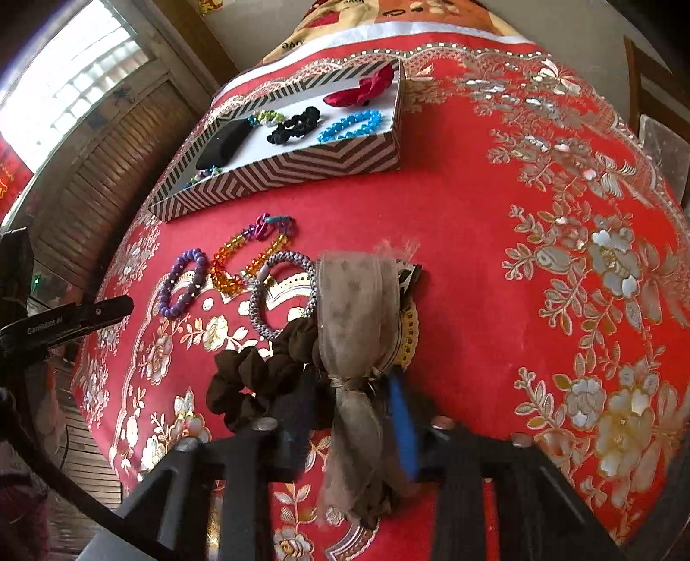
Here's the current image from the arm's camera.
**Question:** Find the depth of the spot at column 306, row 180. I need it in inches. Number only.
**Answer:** 8.3

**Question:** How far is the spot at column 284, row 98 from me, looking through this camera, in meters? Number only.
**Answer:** 0.317

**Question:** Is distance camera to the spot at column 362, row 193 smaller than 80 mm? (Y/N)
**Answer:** N.

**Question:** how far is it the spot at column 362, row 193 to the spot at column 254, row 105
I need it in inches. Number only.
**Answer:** 13.1

